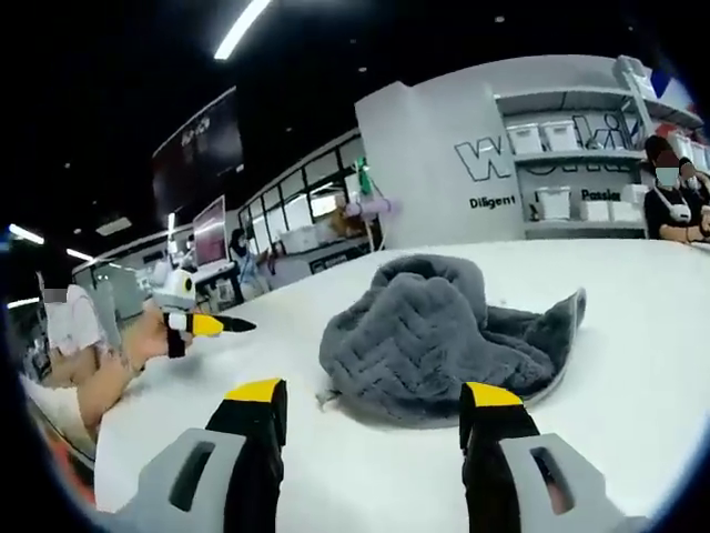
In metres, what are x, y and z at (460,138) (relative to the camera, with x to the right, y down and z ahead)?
(1.019, -1.551, 2.129)

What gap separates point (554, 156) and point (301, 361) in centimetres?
203.1

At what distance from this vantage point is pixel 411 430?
0.509 ft

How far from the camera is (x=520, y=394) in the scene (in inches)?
5.75

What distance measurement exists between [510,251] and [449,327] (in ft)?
2.055

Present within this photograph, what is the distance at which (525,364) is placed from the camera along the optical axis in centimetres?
14.9

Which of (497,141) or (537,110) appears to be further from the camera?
(497,141)

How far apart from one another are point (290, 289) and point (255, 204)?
252.82 inches

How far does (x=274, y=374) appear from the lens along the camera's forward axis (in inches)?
10.59

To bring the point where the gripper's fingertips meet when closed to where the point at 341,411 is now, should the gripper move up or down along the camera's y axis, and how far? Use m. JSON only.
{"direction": "down", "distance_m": 0.066}

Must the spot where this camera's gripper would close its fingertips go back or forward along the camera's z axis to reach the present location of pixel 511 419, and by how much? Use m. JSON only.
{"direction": "back", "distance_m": 0.063}

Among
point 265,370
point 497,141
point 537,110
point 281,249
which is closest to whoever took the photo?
point 265,370

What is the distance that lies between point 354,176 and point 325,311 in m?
3.861

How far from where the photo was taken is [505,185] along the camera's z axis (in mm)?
2044

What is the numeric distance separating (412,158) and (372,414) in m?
2.835

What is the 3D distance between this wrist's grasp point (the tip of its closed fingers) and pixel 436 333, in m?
0.061

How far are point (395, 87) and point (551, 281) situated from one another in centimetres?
307.7

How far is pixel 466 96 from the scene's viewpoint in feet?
6.177

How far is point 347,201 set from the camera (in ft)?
13.573

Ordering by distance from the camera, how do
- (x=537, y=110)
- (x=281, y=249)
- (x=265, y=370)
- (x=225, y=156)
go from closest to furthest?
(x=265, y=370), (x=225, y=156), (x=537, y=110), (x=281, y=249)

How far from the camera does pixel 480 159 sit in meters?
2.099

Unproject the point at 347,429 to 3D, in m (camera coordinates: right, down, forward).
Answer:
(-0.017, 0.126, 0.168)

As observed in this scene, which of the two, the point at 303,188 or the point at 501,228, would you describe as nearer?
the point at 501,228

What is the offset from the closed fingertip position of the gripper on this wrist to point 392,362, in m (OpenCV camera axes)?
(0.007, 0.009, 0.044)

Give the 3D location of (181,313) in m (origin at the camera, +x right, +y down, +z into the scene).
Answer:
(-0.256, 0.048, 0.245)

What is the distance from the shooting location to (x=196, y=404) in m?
0.206

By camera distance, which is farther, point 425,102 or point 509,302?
point 425,102
